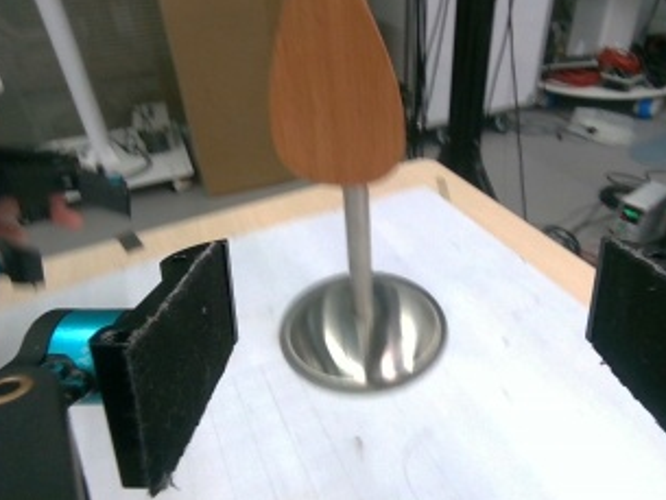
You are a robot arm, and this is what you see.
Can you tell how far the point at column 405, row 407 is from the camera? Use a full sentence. The estimated depth of the point at column 405, row 407 from the camera is 35.6 centimeters.
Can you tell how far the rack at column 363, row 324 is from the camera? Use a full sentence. The estimated depth of the rack at column 363, row 324 from the camera is 41.8 centimeters.
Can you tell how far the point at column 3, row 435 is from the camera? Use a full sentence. The estimated depth of the point at column 3, row 435 from the camera is 5.3 centimeters.
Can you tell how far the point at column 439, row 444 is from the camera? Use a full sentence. The estimated depth of the point at column 439, row 444 from the camera is 32.8 centimeters.
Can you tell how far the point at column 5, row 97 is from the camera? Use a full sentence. The estimated depth of the point at column 5, row 97 from the camera is 219.8 centimeters.
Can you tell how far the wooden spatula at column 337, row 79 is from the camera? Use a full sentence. The estimated depth of the wooden spatula at column 337, row 79 from the camera is 23.8 centimeters.
